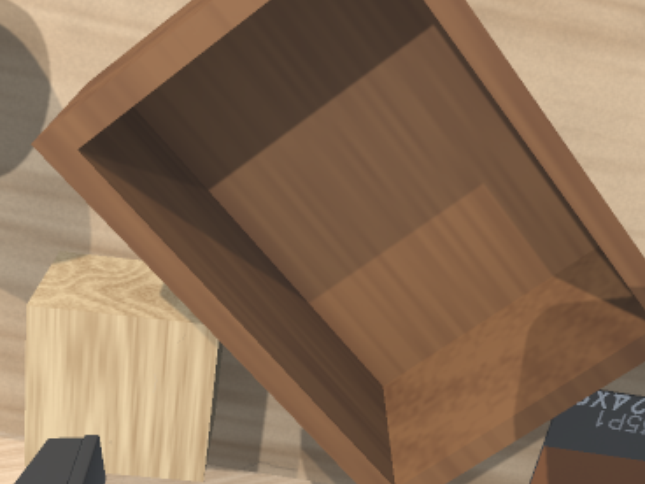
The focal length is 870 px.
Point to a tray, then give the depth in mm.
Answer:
[365,202], 178 mm

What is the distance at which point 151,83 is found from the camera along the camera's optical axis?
133 mm

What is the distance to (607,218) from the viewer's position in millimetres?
143

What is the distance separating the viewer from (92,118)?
5.33 inches

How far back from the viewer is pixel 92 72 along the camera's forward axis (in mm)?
169

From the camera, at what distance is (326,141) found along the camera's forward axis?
172 mm

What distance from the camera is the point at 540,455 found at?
0.685 ft

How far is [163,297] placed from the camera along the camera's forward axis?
17.4cm

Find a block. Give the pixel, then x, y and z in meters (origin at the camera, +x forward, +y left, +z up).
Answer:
(120, 369), at (0.171, 0.039, -0.024)

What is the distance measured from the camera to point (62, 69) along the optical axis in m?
0.168
